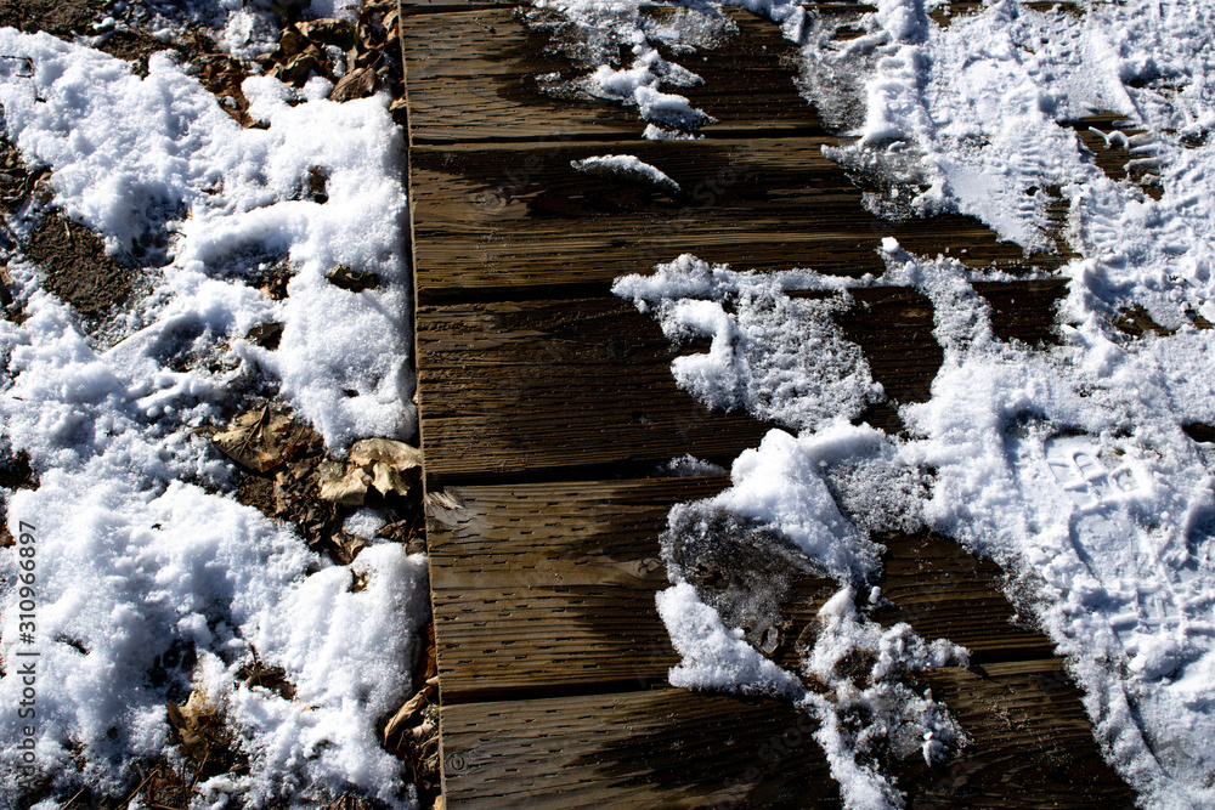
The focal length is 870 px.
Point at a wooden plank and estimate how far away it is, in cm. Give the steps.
Position in the image: (659, 225)
Edges: (416, 210), (1062, 259)
Apparent span = √((1062 − 416)² + (259 − 210)²) = 648 px
Physical span ≈ 52.4 cm
Depth = focal length × physical span ÷ apparent span = 870 × 52.4 ÷ 648 = 70.4 cm
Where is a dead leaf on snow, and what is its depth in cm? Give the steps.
Position in the image: (255, 439)
Edges: (215, 446), (290, 430)
Apparent span = √((290 − 215)² + (446 − 430)²) = 77 px
Physical span ≈ 6.2 cm
Depth = focal length × physical span ÷ apparent span = 870 × 6.2 ÷ 77 = 70.1 cm
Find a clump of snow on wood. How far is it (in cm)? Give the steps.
Position in the image: (626, 169)
Edges: (571, 160), (678, 183)
Apparent span = √((678 − 571)² + (183 − 160)²) = 109 px
Physical span ≈ 9.0 cm
Depth = focal length × physical span ÷ apparent span = 870 × 9.0 ÷ 109 = 71.8 cm
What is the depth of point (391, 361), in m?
0.721
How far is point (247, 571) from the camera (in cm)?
64.8
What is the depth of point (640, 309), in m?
0.657
